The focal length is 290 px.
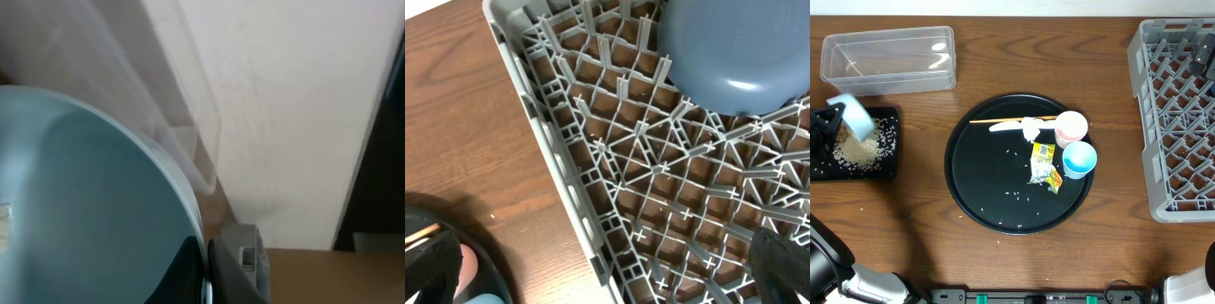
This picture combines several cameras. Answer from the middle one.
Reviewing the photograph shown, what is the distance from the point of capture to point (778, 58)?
0.978 feet

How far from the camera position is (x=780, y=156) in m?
0.37

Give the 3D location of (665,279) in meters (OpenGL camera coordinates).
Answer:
(0.074, -0.163, -0.373)

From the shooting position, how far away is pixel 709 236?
0.38m

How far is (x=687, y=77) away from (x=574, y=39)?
17.7 centimetres

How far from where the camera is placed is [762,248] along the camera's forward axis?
0.289ft

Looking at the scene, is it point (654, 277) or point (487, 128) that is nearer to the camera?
point (654, 277)

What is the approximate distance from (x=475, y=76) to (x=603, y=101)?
0.20 meters

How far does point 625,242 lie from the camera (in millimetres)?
380

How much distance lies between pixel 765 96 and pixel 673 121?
0.365 ft

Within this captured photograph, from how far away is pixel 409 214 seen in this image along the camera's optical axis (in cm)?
39.4

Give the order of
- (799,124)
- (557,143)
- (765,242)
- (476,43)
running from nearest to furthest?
(765,242) < (557,143) < (799,124) < (476,43)

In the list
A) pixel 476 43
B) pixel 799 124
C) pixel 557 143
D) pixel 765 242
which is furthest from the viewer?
pixel 476 43

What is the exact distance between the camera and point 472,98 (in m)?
0.42

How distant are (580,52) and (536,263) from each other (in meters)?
0.30

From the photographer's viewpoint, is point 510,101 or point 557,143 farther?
point 510,101

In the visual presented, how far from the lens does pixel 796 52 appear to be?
297mm

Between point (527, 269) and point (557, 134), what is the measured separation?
19.0 cm

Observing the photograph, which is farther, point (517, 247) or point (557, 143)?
point (517, 247)

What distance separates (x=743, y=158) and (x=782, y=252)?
0.33m

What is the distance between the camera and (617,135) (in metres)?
0.39

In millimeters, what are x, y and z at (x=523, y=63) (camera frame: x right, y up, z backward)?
(-112, 118, -381)

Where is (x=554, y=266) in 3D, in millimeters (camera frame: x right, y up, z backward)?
(-73, -156, -393)
